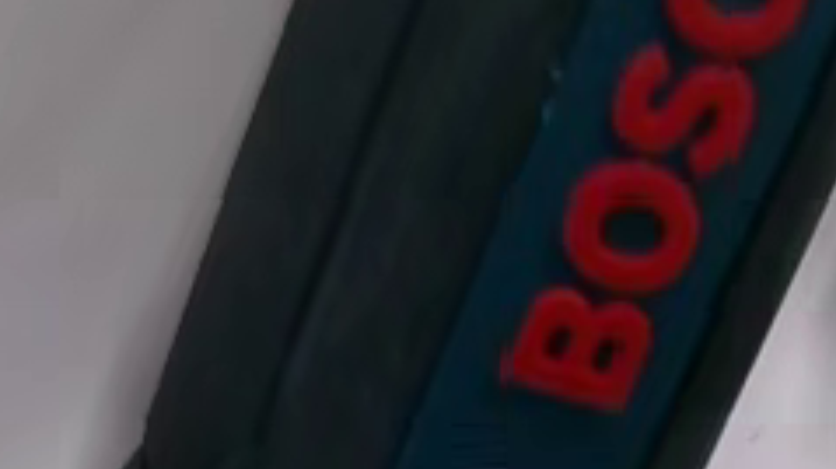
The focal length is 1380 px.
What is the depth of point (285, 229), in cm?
8.6
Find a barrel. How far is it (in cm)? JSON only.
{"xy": [634, 229], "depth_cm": 7.7}
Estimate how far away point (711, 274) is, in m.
0.08
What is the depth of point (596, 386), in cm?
8.0
